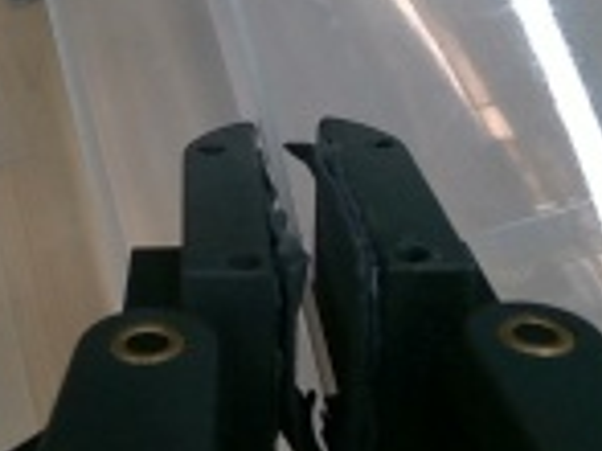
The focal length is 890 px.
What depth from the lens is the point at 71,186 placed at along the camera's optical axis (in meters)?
0.292

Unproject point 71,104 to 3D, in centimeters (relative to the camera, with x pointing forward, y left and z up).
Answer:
(30.1, 8.0, 4.2)

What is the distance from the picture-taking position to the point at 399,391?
0.083 metres

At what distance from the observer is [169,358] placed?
0.070 meters

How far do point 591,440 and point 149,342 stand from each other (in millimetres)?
33

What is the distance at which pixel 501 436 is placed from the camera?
0.069 meters

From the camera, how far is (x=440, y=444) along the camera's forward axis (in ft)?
0.279

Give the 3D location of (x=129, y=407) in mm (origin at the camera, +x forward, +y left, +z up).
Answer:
(64, 12, -13)

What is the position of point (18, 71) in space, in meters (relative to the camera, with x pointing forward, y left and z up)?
(0.304, 0.100, 0.054)

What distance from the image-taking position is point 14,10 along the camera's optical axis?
1.019 ft

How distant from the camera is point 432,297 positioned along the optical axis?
0.264ft

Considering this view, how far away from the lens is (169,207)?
28.0 centimetres

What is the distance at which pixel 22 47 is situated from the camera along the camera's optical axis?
30.7 cm

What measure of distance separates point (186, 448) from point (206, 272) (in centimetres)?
2.2
